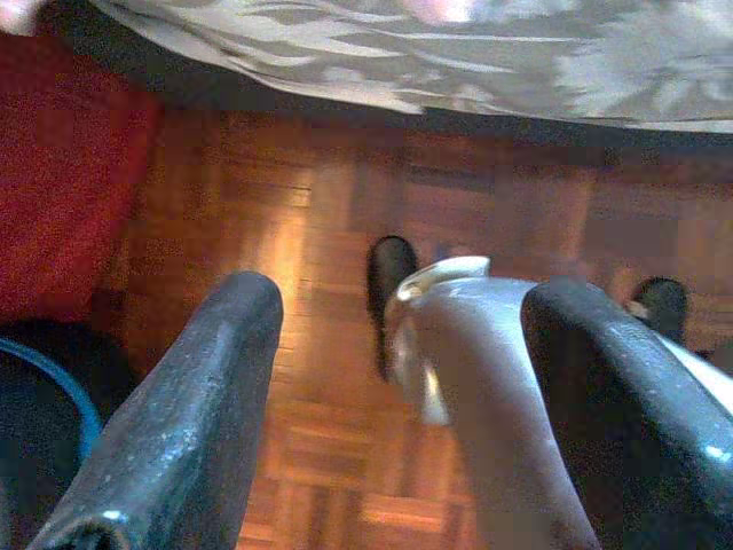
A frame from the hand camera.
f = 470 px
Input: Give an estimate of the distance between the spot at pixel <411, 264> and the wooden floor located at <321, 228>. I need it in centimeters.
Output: 13.4 cm
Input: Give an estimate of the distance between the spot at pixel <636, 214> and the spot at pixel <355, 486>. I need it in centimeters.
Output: 55.2 cm
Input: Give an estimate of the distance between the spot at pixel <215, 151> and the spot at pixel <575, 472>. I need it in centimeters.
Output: 63.5 cm
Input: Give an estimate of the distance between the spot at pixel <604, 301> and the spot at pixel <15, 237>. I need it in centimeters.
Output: 53.4 cm
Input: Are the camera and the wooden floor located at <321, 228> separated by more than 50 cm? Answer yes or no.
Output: yes
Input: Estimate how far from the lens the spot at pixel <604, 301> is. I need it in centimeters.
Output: 8.3 cm
